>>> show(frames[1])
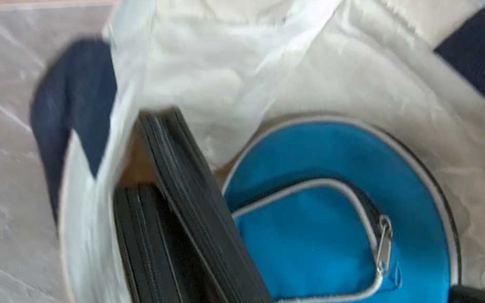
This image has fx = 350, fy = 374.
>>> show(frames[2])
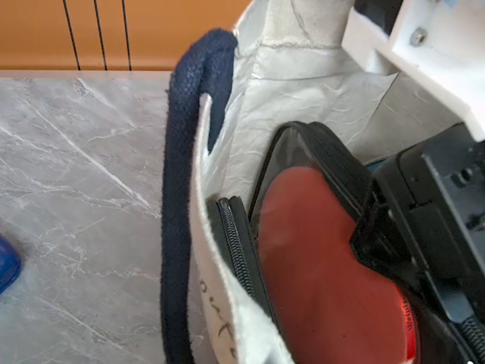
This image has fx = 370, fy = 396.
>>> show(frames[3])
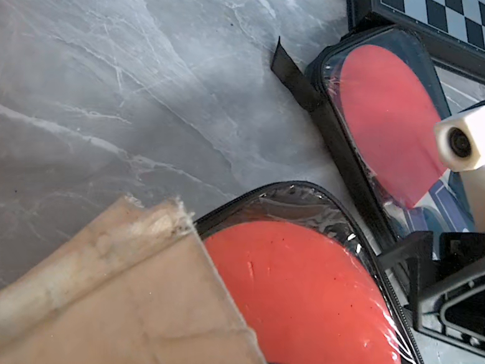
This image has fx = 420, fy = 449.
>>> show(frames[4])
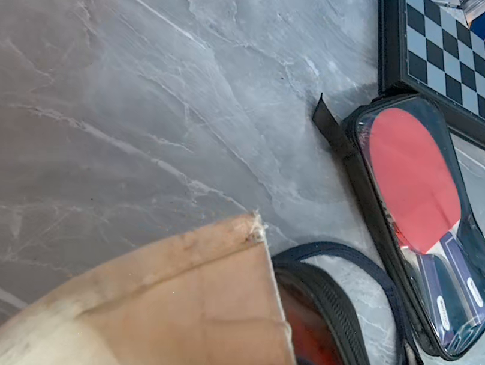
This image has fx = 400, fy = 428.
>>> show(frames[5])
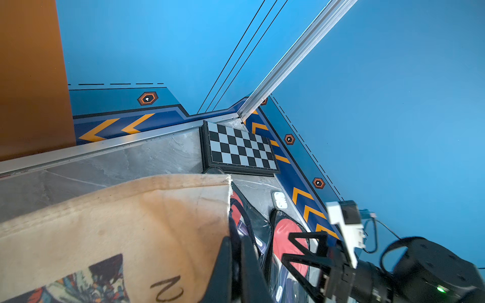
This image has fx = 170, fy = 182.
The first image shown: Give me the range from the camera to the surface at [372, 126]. 26.0 cm
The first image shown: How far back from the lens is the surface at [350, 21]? 24.3 cm
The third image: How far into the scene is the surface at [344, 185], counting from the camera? 40.1 cm
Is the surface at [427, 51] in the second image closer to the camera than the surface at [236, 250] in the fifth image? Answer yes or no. No
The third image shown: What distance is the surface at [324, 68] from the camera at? 38.5 cm
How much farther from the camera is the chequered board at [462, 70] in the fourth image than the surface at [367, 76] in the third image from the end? 12.7 cm
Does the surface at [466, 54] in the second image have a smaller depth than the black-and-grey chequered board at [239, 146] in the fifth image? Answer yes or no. Yes
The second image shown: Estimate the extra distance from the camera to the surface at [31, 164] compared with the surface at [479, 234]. 29.5 cm
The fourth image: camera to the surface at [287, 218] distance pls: 38.5 cm
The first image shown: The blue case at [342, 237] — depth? 24.9 cm
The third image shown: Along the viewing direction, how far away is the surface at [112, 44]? 34.2 cm
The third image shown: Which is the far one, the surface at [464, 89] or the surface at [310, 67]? The surface at [464, 89]
